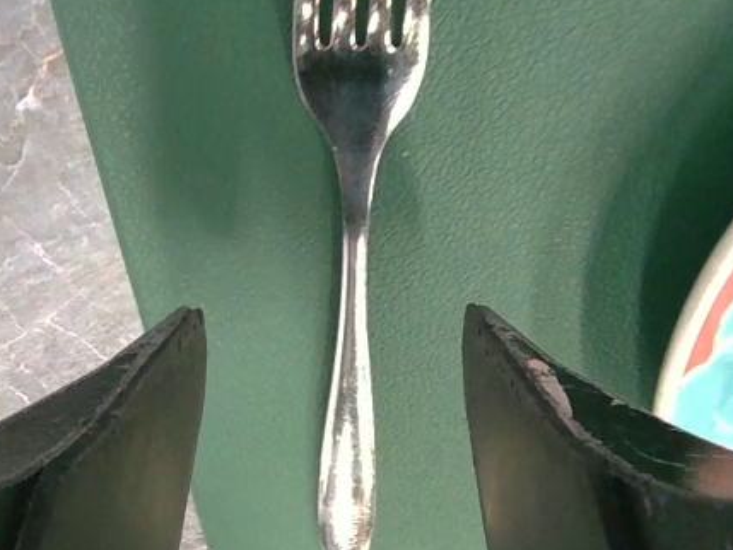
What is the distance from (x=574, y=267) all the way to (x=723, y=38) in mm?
59

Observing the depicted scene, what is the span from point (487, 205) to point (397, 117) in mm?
30

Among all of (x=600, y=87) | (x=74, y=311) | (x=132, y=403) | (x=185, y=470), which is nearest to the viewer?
(x=132, y=403)

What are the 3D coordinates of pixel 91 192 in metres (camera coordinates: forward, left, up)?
(0.160, 0.061, 0.018)

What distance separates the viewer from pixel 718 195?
0.556 feet

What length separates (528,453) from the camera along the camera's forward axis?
100 millimetres

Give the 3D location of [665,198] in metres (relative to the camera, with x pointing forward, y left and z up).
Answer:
(0.169, -0.068, 0.017)

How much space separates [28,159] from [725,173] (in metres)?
0.153

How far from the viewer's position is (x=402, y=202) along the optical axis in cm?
16.5

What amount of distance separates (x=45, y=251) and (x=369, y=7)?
3.59 inches

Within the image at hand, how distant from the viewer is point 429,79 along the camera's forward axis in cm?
15.1

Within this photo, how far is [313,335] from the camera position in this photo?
182mm

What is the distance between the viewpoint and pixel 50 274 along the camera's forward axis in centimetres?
16.9

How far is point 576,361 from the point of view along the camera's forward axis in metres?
0.191

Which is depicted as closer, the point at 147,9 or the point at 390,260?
the point at 147,9

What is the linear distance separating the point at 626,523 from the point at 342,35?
0.353ft

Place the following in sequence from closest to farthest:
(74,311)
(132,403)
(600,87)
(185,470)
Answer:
(132,403) → (185,470) → (600,87) → (74,311)

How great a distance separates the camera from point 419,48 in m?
0.147

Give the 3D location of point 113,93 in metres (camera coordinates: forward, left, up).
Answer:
(0.148, 0.052, 0.037)

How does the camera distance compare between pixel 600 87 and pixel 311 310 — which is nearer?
pixel 600 87

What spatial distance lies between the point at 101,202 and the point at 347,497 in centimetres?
10.4

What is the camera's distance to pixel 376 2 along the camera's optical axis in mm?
142

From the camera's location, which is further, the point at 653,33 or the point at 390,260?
the point at 390,260
